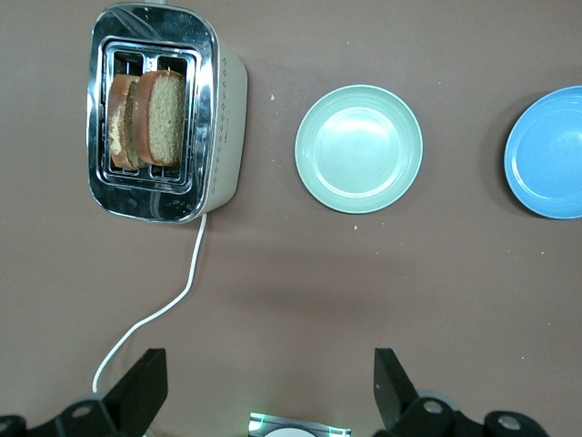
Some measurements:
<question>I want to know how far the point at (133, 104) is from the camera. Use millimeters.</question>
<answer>371</answer>
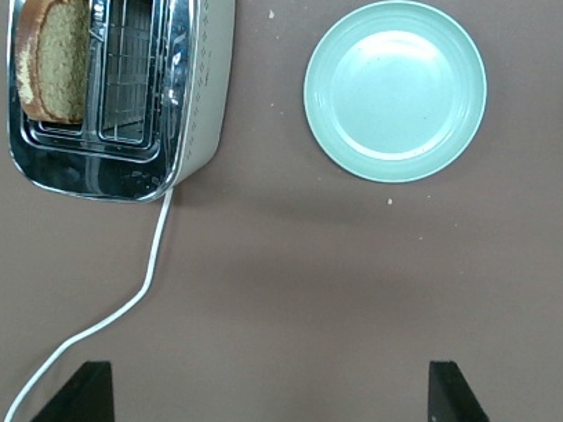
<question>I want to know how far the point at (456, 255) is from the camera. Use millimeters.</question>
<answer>636</answer>
